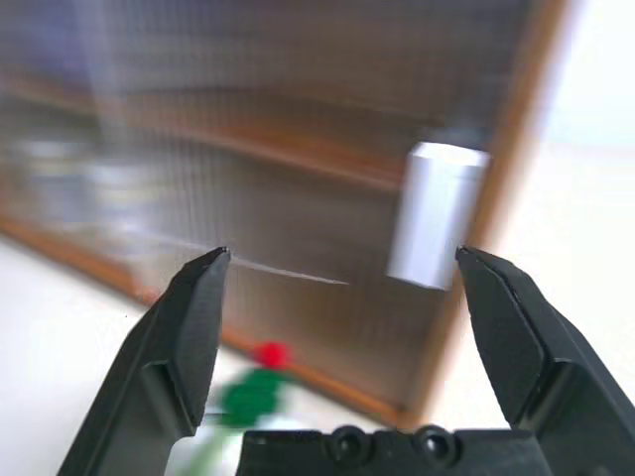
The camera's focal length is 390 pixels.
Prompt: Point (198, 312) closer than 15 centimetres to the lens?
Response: yes

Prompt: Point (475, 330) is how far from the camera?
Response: 9.5 centimetres

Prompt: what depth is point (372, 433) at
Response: 6.5 centimetres

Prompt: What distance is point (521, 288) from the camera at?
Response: 8.2 centimetres

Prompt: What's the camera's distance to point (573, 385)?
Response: 6.6 centimetres

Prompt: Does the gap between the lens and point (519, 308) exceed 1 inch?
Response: yes

